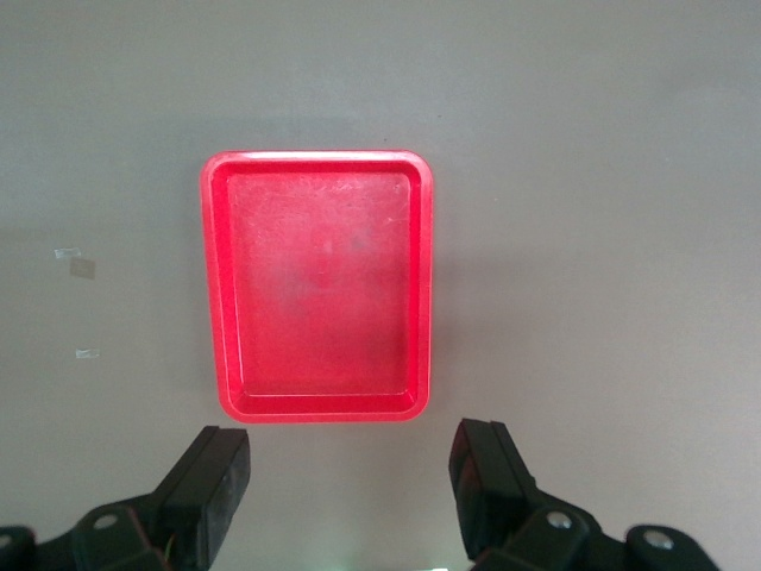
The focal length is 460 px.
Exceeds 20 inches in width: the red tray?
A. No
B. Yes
A

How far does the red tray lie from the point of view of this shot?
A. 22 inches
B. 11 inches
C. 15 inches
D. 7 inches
A

